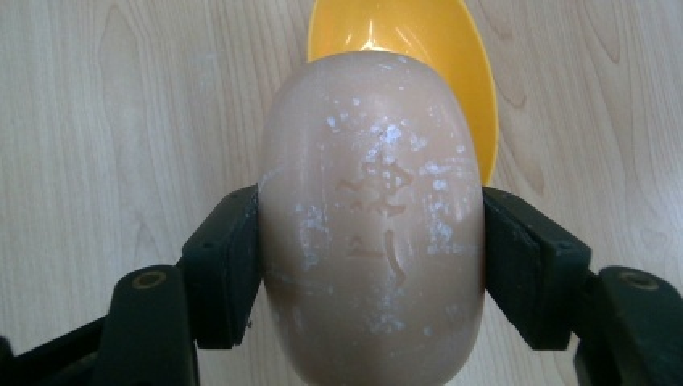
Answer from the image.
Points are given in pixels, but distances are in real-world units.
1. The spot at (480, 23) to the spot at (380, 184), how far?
About 18.2 cm
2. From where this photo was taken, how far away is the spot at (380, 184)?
About 7.1 cm
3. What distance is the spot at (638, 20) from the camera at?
About 20.9 cm
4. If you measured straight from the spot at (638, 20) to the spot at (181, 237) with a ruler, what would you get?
About 29.5 cm
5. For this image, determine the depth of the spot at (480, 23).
About 20.5 cm
